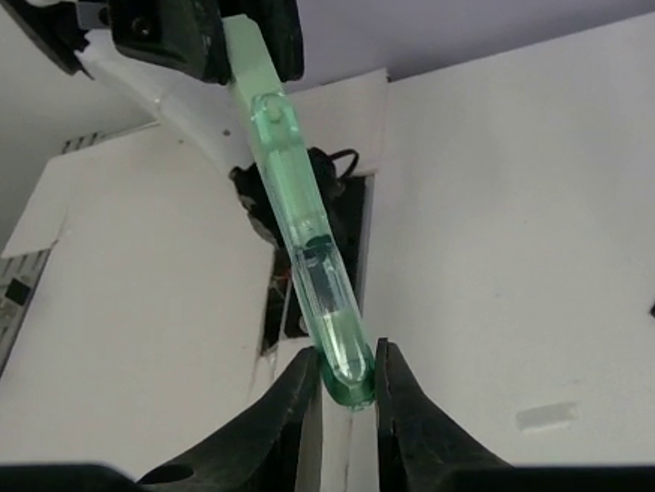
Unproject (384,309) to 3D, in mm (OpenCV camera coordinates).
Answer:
(55, 61, 564)

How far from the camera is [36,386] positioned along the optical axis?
72.4 cm

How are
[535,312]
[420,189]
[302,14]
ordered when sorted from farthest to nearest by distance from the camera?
[302,14] → [420,189] → [535,312]

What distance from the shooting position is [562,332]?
18.61 inches

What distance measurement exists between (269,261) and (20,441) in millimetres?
348

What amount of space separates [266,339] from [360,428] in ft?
0.502

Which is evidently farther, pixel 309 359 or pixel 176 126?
pixel 176 126

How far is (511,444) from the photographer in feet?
1.437

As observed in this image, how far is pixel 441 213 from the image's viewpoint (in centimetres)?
60.2

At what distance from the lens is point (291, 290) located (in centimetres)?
62.9

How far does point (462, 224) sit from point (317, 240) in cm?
44.7

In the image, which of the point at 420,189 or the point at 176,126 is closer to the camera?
the point at 176,126

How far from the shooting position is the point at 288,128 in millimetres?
167

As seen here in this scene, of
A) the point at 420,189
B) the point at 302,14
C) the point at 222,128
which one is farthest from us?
the point at 302,14

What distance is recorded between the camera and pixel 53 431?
0.668 meters

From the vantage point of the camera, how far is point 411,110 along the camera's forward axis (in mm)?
716

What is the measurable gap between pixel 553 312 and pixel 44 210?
802mm

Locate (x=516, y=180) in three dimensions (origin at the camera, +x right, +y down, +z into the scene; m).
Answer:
(0.189, -0.065, 0.585)

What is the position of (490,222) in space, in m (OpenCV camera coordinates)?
(0.159, -0.022, 0.569)

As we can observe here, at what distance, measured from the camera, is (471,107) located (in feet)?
2.214

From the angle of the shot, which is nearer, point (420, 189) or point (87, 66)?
point (87, 66)

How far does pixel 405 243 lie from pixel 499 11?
31.6 centimetres
